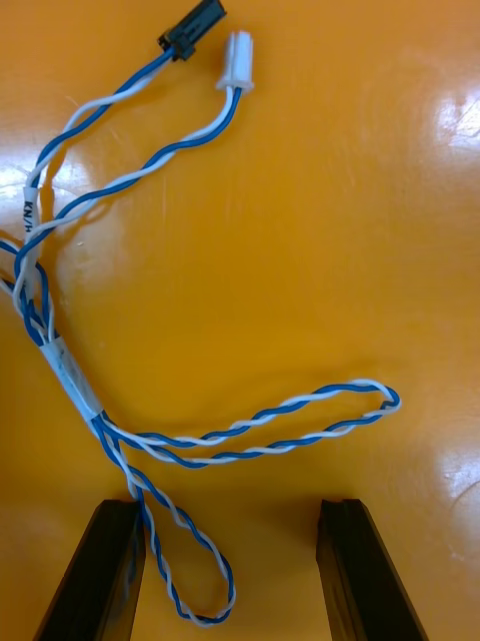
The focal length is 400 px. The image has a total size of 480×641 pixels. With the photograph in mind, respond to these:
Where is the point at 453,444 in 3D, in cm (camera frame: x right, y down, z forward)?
(5.3, 3.0, 9.4)

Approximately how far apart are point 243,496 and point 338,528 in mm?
25

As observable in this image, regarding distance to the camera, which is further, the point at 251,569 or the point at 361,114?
the point at 251,569

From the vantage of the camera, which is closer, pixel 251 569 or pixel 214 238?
pixel 214 238

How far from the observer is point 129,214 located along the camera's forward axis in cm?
8.2

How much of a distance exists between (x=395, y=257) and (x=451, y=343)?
0.93 inches

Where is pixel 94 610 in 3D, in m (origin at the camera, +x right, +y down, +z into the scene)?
(-0.025, 0.054, 0.072)

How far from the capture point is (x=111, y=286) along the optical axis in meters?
0.087

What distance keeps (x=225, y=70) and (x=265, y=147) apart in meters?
0.015

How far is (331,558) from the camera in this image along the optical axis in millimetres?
86

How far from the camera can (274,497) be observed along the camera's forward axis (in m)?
0.100

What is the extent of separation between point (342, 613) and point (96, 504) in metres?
0.064

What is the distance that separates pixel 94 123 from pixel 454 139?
0.070 metres

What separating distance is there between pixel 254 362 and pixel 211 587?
7.0 centimetres

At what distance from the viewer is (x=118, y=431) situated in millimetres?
93

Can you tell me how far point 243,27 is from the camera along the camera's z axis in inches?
2.83

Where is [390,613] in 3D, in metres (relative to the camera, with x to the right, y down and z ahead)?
(0.028, 0.052, 0.069)

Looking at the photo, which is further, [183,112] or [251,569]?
[251,569]

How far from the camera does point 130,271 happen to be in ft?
0.281

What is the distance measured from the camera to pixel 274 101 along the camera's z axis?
0.075 meters

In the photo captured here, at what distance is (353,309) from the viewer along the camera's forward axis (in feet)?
0.281
